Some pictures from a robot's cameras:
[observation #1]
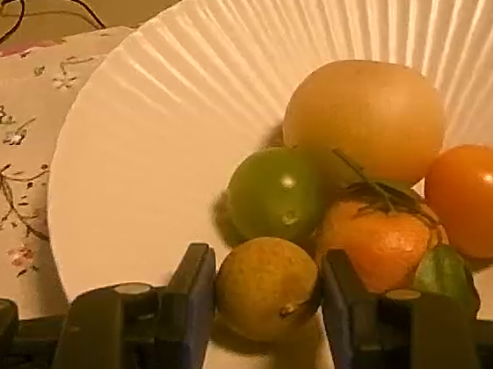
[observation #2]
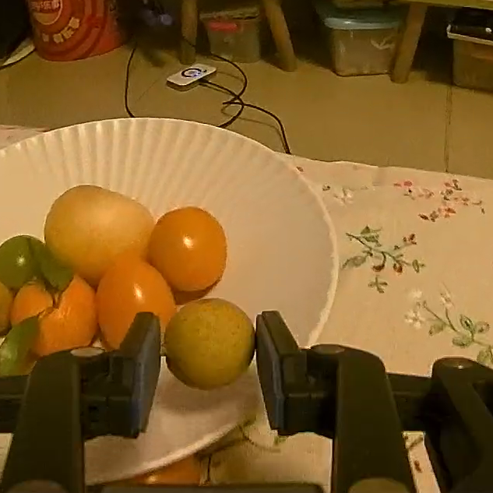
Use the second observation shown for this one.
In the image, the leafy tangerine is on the left.
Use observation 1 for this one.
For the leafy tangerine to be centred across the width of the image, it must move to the left.
